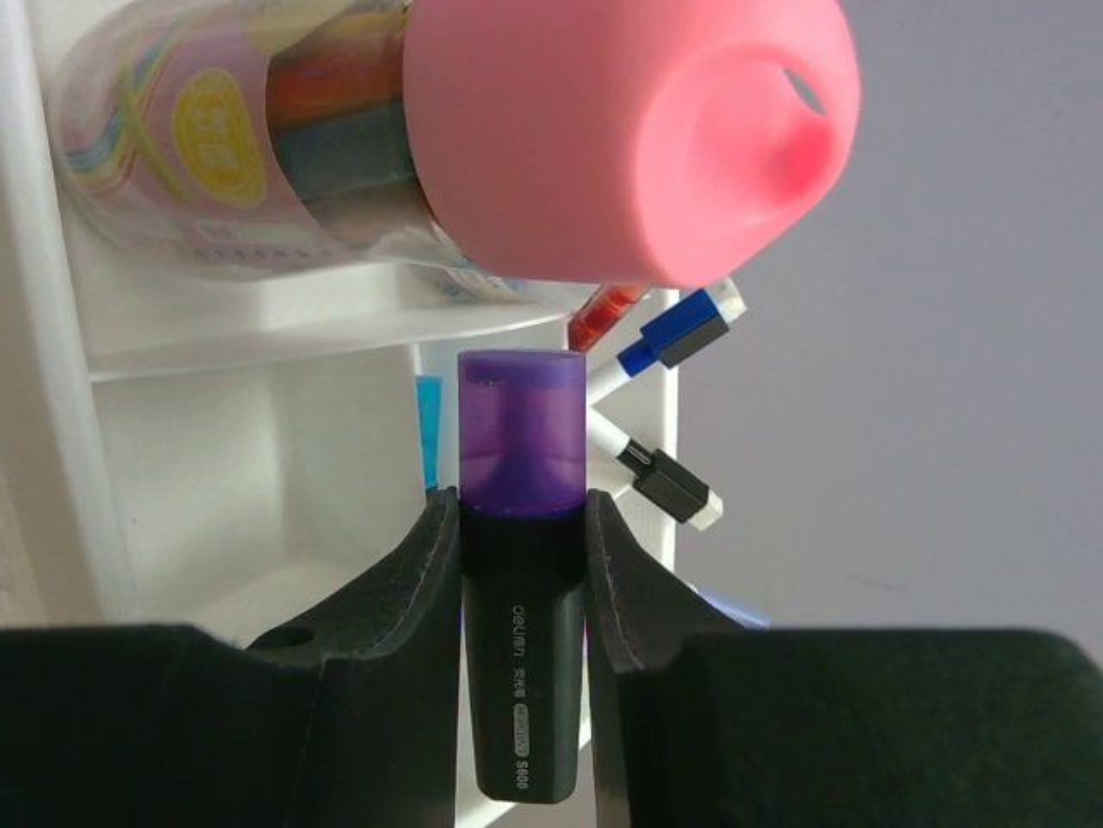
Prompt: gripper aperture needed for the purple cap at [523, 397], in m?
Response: 0.024 m

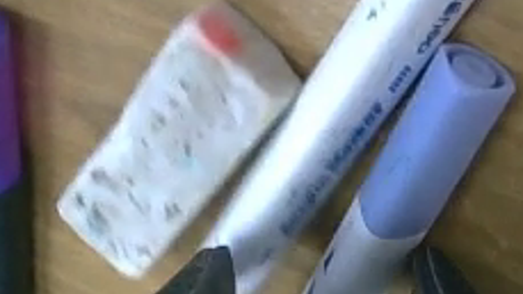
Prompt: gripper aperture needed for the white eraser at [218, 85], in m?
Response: 0.020 m

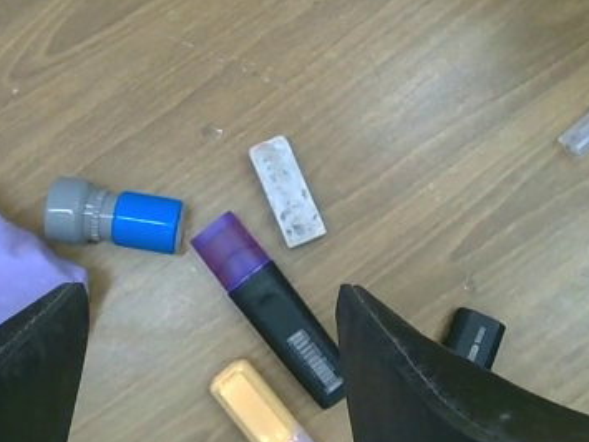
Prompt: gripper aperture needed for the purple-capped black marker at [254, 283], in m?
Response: 0.025 m

